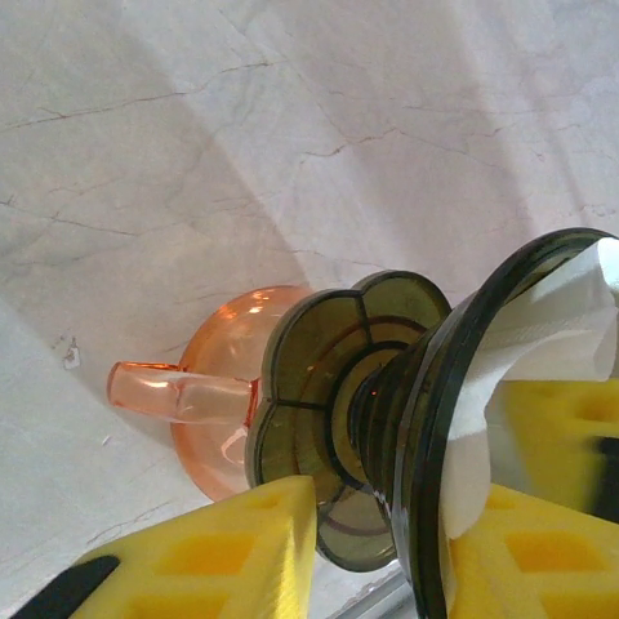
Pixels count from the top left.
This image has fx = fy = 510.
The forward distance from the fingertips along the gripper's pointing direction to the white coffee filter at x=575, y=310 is 2.2 centimetres.
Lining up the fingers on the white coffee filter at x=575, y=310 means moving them 3.9 centimetres right and 2.9 centimetres up.
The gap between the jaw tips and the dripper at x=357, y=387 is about 6.8 centimetres.
